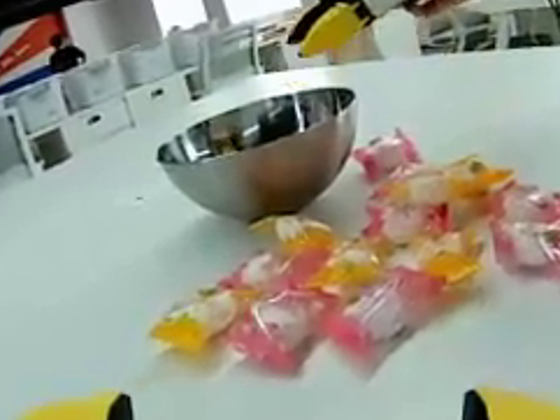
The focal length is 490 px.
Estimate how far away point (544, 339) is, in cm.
21.7
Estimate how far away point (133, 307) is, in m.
0.374
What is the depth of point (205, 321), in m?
0.295
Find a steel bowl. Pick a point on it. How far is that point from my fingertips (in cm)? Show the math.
Where the fingertips would meet: at (285, 352), depth ≈ 12.4 cm
Steel bowl: at (259, 161), depth ≈ 37.9 cm
Ahead = object depth - fingertip depth = 37.9 - 12.4 = 25.5 cm
Right of the fingertips ≈ -2.5 cm
Down from the fingertips ≈ -5.2 cm
Straight-line distance = √(ahead² + right² + down²) = √(25.5² + (-2.5)² + (-5.2)²) = 26.1 cm
